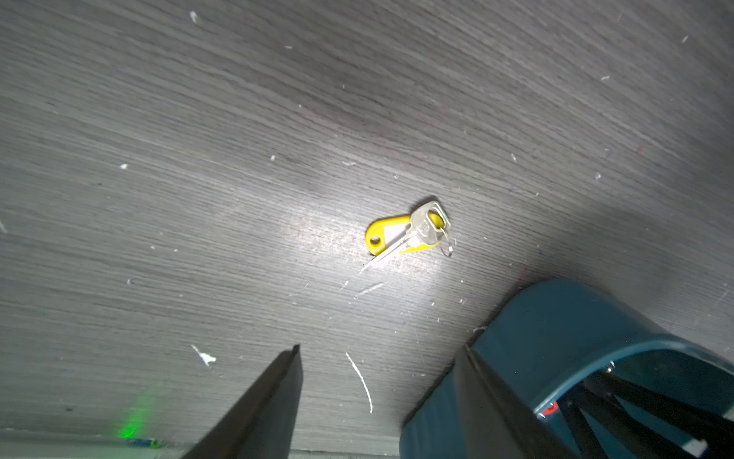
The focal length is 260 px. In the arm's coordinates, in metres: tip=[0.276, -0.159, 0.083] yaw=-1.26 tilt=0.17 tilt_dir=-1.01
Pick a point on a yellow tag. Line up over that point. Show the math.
Yellow tag: pixel (385, 230)
Going straight down, the gripper lands at: (352, 258)
Gap right in the image ≈ 0.019 m
Gap up in the image ≈ 0.018 m
Image right, in the arm's axes = (cos(yaw), sin(yaw)) = (cos(-1.26), sin(-1.26)) = (0.306, -0.952)
Image up, in the arm's axes = (-sin(yaw), cos(yaw)) = (0.952, 0.306)
Move = gap right · image right + gap up · image up = 0.019 · (0.306, -0.952) + 0.018 · (0.952, 0.306) = (0.023, -0.013) m
Target = tip + move = (0.276, -0.159) + (0.023, -0.013) = (0.299, -0.172) m
Length of the move = √(0.023² + (-0.013)²) = 0.026 m
Lined up before the move (within 0.02 m)? 0.026 ≥ 0.02, so no
